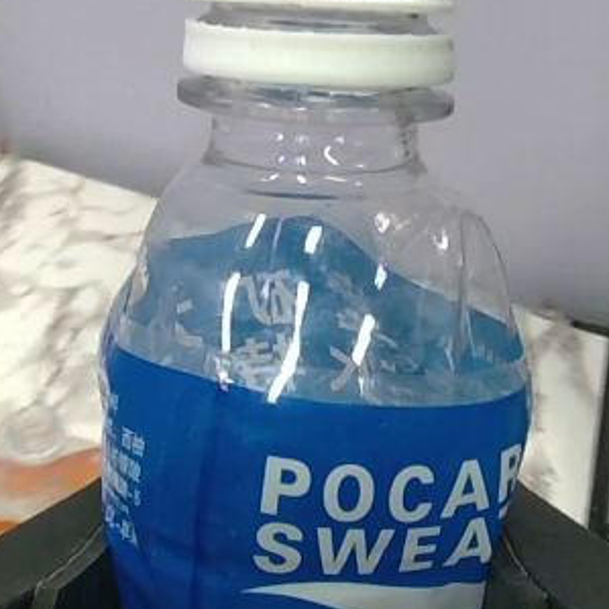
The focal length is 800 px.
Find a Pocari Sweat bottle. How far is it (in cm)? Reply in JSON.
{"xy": [316, 367], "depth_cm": 8.1}
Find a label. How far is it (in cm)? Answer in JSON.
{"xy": [302, 542], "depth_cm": 8.3}
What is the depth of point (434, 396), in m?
0.084
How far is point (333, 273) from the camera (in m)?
0.085
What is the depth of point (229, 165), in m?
0.093
